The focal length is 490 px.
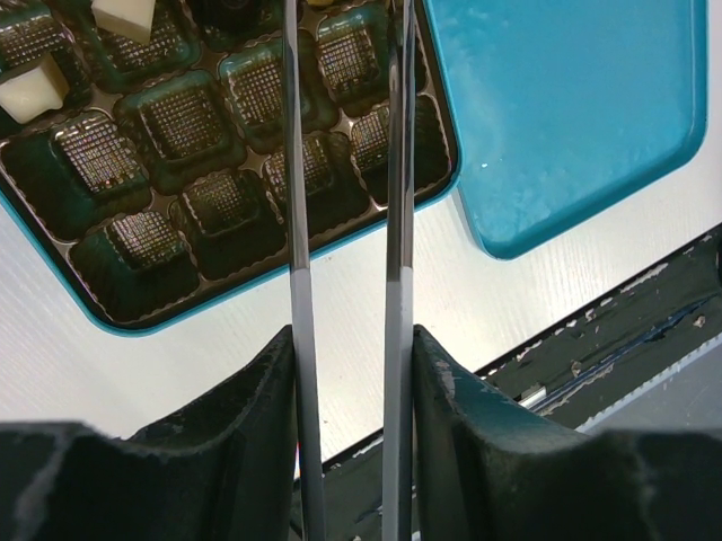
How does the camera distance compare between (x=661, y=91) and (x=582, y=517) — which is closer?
(x=582, y=517)

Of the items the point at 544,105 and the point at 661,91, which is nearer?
the point at 544,105

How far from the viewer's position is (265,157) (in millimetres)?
242

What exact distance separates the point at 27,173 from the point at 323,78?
0.126 metres

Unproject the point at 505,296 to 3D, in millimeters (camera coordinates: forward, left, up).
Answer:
(349, -103, -19)

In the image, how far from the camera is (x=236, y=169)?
0.241 m

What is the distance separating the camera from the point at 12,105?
0.181 m

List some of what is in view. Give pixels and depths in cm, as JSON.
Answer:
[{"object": "brown insert", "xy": [179, 118], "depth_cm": 23.0}]

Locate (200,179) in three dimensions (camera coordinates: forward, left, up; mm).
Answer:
(239, 79, 45)

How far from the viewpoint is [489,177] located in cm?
30.3

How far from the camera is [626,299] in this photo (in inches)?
15.40

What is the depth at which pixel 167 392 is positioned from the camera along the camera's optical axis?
290 millimetres

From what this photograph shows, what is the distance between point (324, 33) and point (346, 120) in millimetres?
40

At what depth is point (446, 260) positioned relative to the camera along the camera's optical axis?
12.57 inches

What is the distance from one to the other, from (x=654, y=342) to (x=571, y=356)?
90 mm

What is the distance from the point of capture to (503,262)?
335mm

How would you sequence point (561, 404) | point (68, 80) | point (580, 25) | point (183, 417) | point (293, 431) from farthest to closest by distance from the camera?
point (561, 404) > point (580, 25) > point (68, 80) > point (293, 431) > point (183, 417)

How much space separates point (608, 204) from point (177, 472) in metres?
0.355
